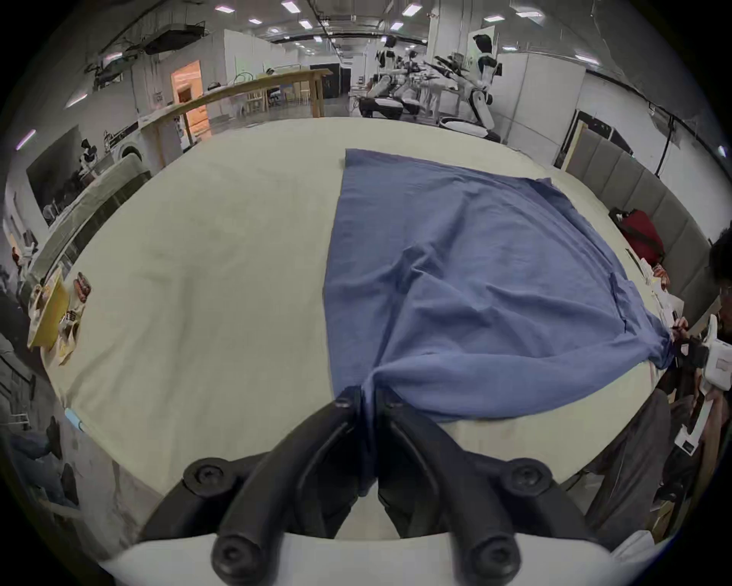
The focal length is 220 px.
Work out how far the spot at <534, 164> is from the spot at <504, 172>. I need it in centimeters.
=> About 50 cm apart.
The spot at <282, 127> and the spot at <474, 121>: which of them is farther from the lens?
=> Probably the spot at <474, 121>.
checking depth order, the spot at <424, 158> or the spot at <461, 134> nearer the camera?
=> That would be the spot at <424, 158>.
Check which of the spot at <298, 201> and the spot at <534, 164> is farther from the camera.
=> The spot at <534, 164> is deeper.
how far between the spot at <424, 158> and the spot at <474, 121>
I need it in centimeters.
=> Best guess: 251 cm.
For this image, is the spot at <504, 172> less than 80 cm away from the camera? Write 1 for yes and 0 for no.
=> 1
